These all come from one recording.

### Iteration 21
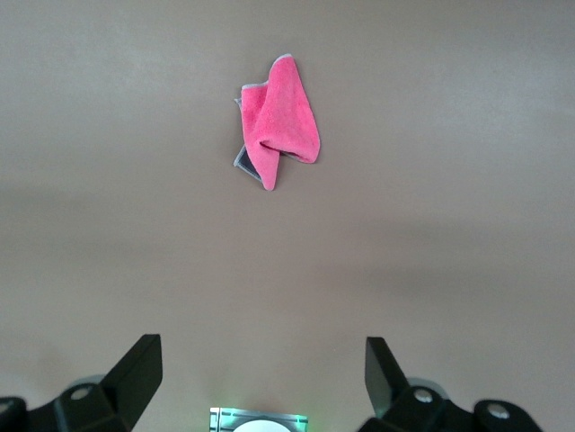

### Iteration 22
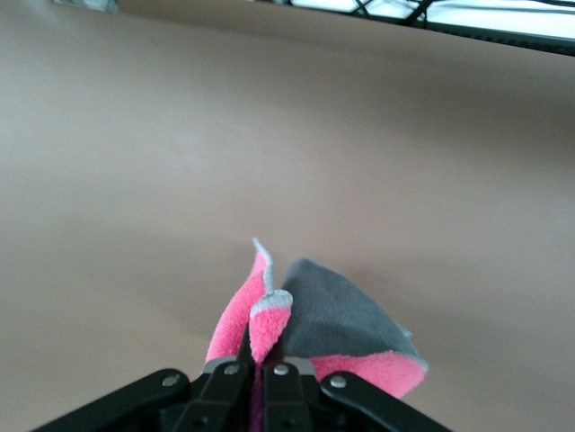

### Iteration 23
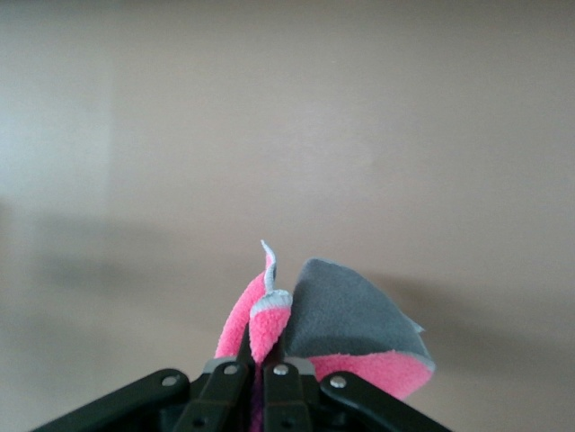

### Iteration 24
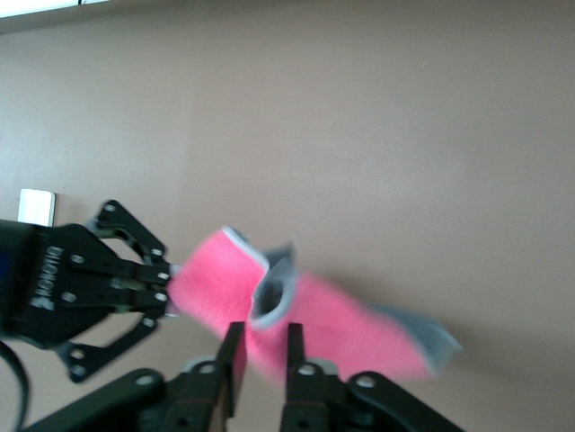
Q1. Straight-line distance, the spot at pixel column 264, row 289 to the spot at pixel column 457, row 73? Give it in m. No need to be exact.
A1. Taking depth into account, the spot at pixel column 264, row 289 and the spot at pixel column 457, row 73 are 0.42 meters apart.

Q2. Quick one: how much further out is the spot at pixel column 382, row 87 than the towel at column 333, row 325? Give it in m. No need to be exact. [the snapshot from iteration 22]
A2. Measured from the camera, the spot at pixel column 382, row 87 sits behind the towel at column 333, row 325 by 0.23 meters.

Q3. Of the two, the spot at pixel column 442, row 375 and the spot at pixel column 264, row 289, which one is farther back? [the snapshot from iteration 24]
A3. Between the spot at pixel column 442, row 375 and the spot at pixel column 264, row 289, the one lying at greater depth is the spot at pixel column 442, row 375.

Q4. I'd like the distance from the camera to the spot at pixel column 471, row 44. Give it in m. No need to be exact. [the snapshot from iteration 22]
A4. Along the camera's viewing axis, the spot at pixel column 471, row 44 is 0.38 meters out.

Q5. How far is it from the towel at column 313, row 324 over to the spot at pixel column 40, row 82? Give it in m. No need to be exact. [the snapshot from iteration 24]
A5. In the real scene, the towel at column 313, row 324 and the spot at pixel column 40, row 82 are separated by 0.91 meters, point to point.

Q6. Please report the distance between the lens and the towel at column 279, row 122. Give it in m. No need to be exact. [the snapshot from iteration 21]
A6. Seen from the camera, the towel at column 279, row 122 lies at a depth of 0.51 meters.

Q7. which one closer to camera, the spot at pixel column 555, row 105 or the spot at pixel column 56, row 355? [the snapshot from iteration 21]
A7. Of the spot at pixel column 555, row 105 and the spot at pixel column 56, row 355, the one in front from the camera's view is the spot at pixel column 555, row 105.

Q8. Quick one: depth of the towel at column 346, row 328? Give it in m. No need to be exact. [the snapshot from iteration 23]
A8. The distance from the camera to the towel at column 346, row 328 comes out to 0.16 meters.

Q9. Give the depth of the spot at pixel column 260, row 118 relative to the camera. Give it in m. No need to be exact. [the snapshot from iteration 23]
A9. The distance between the lens and the spot at pixel column 260, row 118 is 0.52 meters.

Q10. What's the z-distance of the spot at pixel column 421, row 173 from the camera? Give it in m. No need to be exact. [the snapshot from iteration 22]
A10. The range from the camera to the spot at pixel column 421, row 173 is 0.39 meters.

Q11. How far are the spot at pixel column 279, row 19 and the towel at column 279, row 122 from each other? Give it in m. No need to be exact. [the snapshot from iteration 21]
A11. Straight-line distance, the spot at pixel column 279, row 19 to the towel at column 279, row 122: 0.16 meters.

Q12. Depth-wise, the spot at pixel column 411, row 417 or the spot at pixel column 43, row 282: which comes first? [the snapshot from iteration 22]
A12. From the camera's viewpoint, the closer of the spot at pixel column 411, row 417 and the spot at pixel column 43, row 282 is the spot at pixel column 411, row 417.

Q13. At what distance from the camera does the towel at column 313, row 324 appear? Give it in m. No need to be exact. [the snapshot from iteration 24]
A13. The scene depth at the towel at column 313, row 324 is 0.20 meters.

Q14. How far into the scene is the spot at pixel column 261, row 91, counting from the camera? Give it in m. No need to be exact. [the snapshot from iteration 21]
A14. The spot at pixel column 261, row 91 has a depth from the camera of 0.54 meters.

